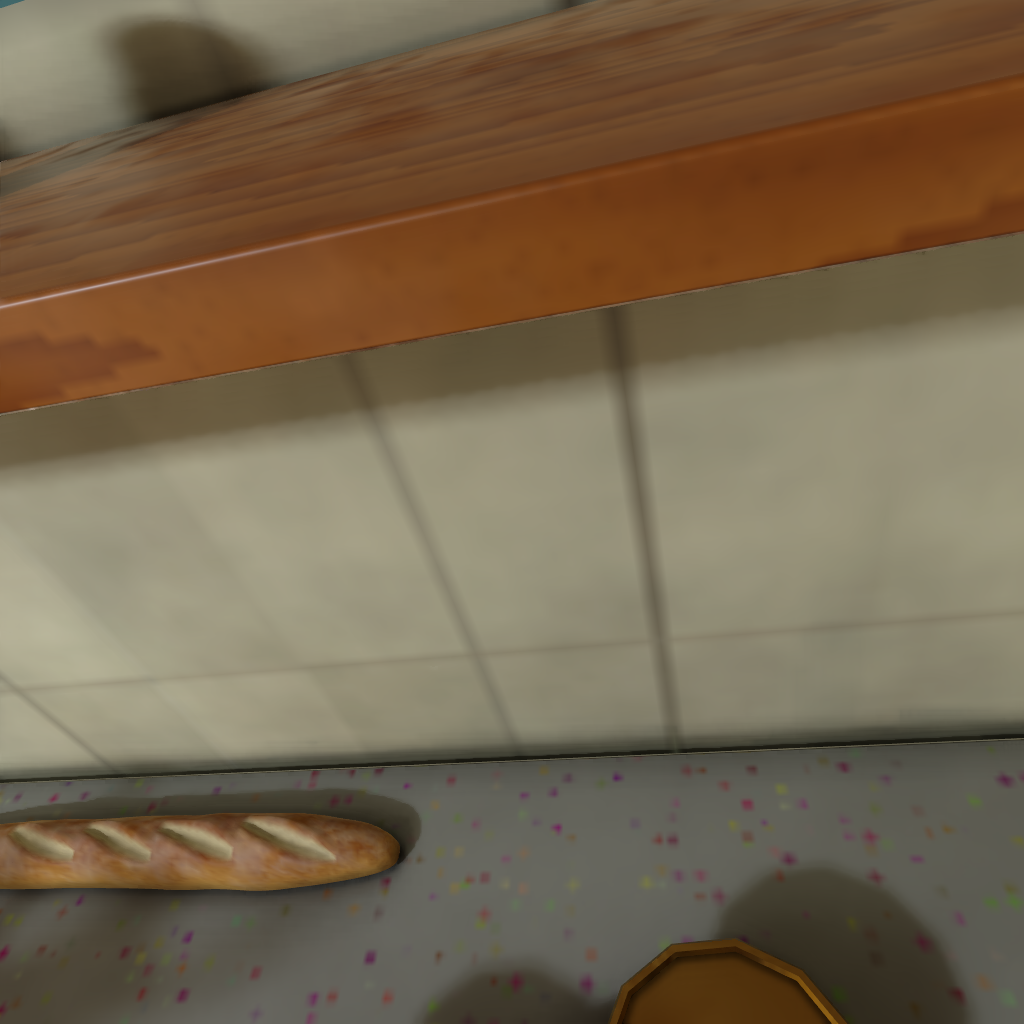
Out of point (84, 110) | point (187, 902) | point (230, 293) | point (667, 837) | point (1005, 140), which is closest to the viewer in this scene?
point (1005, 140)

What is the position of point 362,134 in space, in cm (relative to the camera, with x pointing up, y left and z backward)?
(9.7, 3.8, -17.7)

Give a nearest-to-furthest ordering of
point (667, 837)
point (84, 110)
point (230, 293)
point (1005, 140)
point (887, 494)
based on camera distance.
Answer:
point (1005, 140), point (230, 293), point (84, 110), point (887, 494), point (667, 837)

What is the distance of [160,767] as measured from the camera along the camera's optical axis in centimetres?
73.6

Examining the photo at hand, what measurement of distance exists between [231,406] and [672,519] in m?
0.279

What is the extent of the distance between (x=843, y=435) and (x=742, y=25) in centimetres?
26.7

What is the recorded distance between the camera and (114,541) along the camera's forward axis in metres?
0.498

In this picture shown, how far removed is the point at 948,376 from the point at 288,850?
0.590 meters

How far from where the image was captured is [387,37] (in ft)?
0.916

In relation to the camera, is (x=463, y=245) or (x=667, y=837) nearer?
(x=463, y=245)

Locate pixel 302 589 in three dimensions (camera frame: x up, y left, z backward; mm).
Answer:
(-58, 157, -518)

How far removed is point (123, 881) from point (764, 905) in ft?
1.782

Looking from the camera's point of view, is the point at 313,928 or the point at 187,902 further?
the point at 187,902

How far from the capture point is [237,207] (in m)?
0.150

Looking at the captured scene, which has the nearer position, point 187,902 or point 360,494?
point 360,494

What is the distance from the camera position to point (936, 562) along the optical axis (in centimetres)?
45.1

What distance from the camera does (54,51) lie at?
0.292 meters

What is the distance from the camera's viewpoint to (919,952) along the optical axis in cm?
47.1

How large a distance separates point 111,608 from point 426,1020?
394 mm

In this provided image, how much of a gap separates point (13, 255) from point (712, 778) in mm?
590

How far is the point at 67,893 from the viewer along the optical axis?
648 mm

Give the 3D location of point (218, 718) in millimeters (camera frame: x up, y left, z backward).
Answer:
(-196, 278, -657)

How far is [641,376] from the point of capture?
0.375 meters
